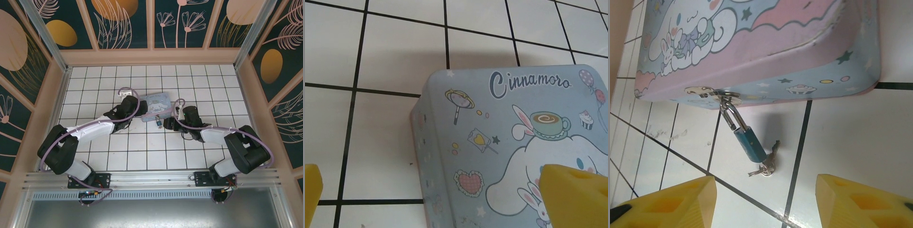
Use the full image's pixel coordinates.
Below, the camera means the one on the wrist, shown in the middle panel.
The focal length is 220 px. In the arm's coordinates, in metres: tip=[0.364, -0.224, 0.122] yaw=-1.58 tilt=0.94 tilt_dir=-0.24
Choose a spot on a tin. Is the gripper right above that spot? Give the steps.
Tin: at (501, 144)
Going straight down, the gripper lands at: (390, 188)
Error right in the picture ≈ 0.063 m
Error up in the picture ≈ 0.026 m
Picture right, in the arm's axes = (cos(yaw), sin(yaw)) = (cos(-1.58), sin(-1.58)) = (-0.009, -1.000)
Picture up, in the arm's axes = (-sin(yaw), cos(yaw)) = (1.000, -0.009)
Move = error right * picture right + error up * picture up = 0.063 * (-0.009, -1.000) + 0.026 * (1.000, -0.009) = (0.025, -0.063) m
Goal = tip + move = (0.364, -0.224) + (0.025, -0.063) = (0.389, -0.287) m
Length of the move = sqrt(0.025^2 + (-0.063)^2) = 0.068 m
Lined up (within 0.02 m)? 0.068 >= 0.02, so no
